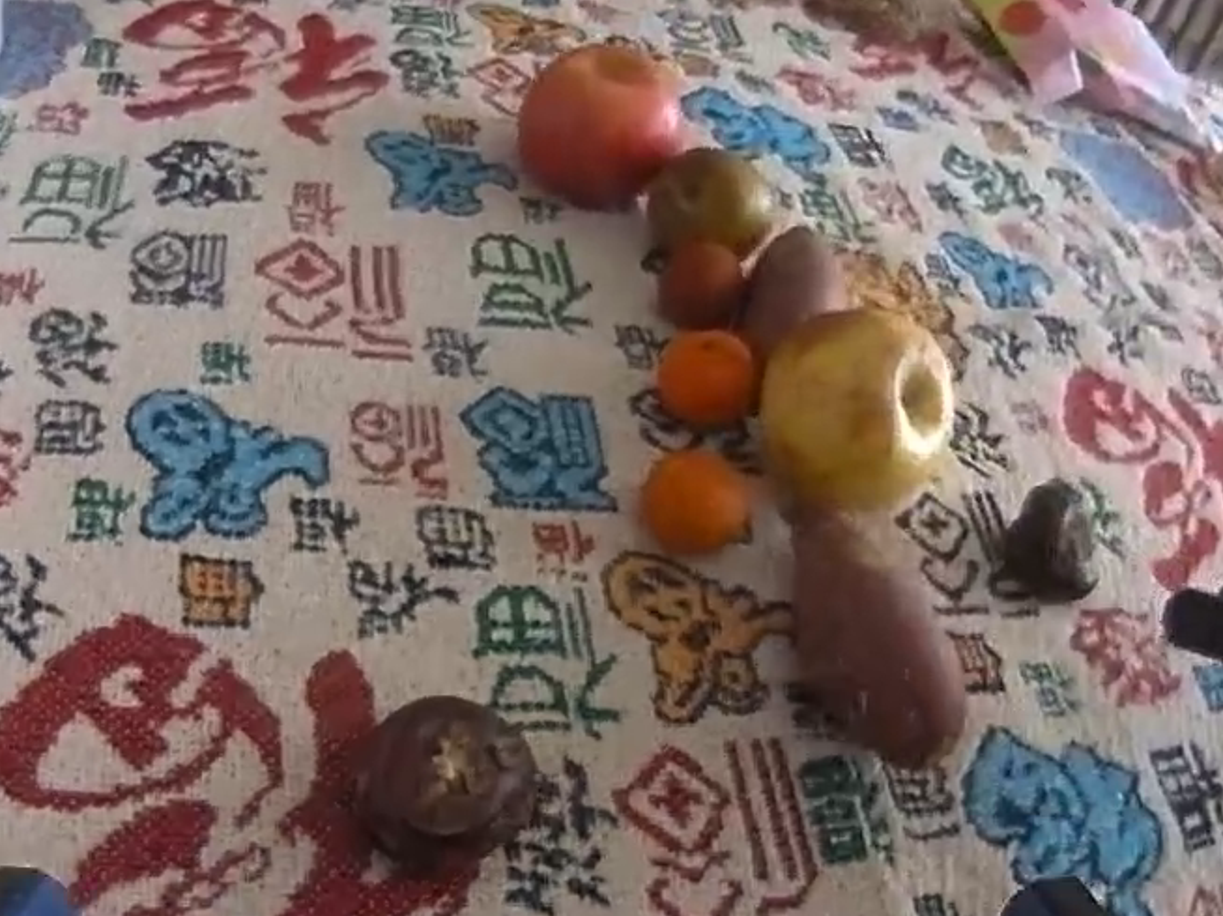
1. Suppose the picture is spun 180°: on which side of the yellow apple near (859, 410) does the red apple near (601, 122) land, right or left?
Right
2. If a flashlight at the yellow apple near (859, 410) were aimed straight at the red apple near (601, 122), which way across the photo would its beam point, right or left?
Left
